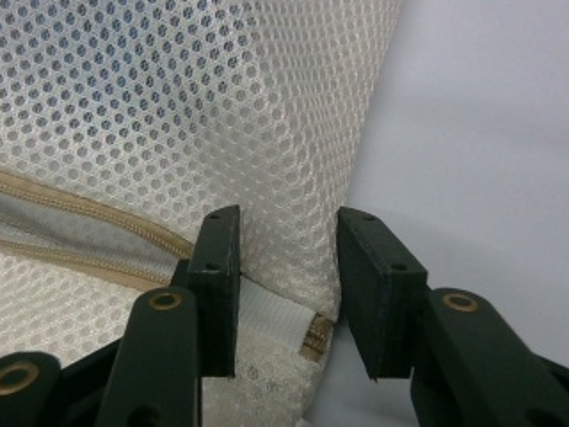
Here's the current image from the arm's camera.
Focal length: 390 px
How far is the spot at <31, 251> from where the picture was taken? Report lengths in cm. -> 12.6
How far is the spot at <242, 98> from where the picture was taken? Report lengths in cm. -> 8.8
How far is the spot at <217, 248> from where the picture was taken? Report lengths in cm. -> 7.9
